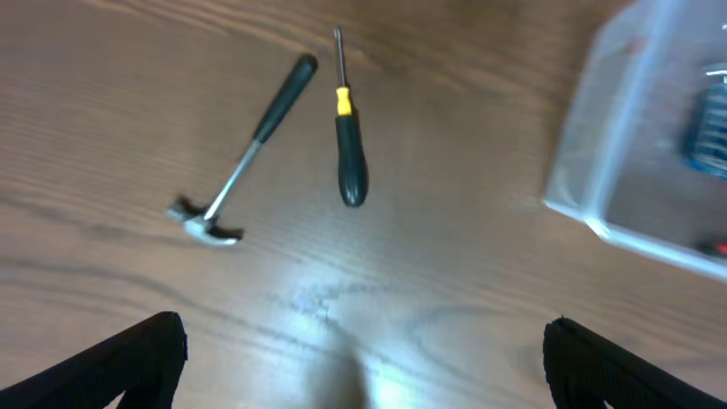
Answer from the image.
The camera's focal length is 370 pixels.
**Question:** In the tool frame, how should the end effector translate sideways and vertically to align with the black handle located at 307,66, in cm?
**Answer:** Left 5 centimetres; up 4 centimetres

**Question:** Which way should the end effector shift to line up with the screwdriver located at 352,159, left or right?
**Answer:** Left

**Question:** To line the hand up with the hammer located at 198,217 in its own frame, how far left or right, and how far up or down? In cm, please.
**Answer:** Left 15 centimetres; down 8 centimetres

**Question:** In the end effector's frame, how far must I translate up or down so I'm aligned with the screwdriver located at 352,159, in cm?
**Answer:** Down 3 centimetres

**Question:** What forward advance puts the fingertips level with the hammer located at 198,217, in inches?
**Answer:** About 8 inches

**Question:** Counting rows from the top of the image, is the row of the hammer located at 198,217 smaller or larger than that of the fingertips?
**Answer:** Smaller

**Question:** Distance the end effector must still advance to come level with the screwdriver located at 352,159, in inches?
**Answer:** About 9 inches

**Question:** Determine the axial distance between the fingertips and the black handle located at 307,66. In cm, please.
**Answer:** About 26 centimetres

